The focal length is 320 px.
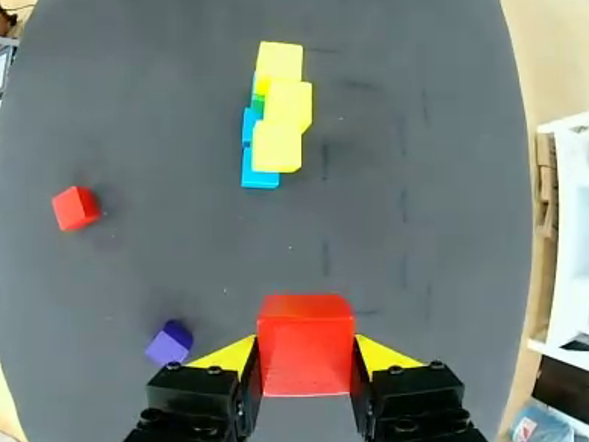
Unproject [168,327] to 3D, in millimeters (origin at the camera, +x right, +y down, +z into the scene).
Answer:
(-112, 93, 256)

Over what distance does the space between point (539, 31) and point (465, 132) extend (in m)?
1.966

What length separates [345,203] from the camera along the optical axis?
30.4 cm

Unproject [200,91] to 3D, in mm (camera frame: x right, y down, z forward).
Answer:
(-91, -123, 280)

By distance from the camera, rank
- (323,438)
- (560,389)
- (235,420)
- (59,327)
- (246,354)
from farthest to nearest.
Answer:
(560,389) > (323,438) > (59,327) > (246,354) > (235,420)

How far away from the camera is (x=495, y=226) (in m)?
0.337

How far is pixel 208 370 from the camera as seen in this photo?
80 mm

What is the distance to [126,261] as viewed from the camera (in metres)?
0.267

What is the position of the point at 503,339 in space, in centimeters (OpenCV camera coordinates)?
(27.8, 16.1, 34.2)

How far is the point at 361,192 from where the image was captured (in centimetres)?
30.6

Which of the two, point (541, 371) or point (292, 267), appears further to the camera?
point (541, 371)

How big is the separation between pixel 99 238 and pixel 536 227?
165.5 centimetres

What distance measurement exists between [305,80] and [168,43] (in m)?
0.148

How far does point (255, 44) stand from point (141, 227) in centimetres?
21.0

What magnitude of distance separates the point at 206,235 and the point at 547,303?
1.733m

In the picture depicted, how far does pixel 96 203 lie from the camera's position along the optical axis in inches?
10.30

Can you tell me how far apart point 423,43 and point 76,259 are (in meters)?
0.449

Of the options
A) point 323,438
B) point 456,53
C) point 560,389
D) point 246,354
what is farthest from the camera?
point 560,389

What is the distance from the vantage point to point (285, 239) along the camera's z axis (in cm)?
29.3

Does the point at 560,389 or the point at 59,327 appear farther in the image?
the point at 560,389

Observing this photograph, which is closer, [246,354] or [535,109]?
[246,354]

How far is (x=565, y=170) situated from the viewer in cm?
111.1

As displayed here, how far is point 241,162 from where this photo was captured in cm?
28.6
